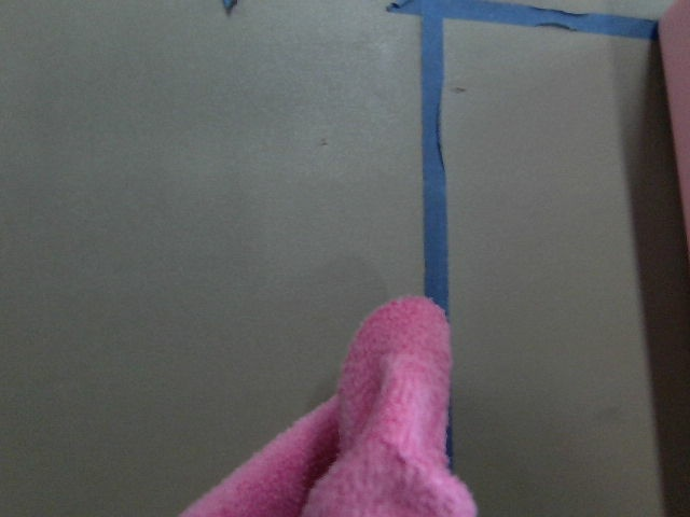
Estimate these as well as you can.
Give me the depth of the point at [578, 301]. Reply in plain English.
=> The point at [578, 301] appears at a camera distance of 20.3 centimetres.
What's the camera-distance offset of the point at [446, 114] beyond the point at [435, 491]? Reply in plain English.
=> Seen from the camera, the point at [446, 114] lies further off than the point at [435, 491] by about 10.6 centimetres.
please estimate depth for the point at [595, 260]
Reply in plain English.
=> The point at [595, 260] is at a depth of 20.7 centimetres.
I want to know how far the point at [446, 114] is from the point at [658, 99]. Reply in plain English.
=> The point at [658, 99] lies at a distance from the point at [446, 114] of about 9.9 centimetres.
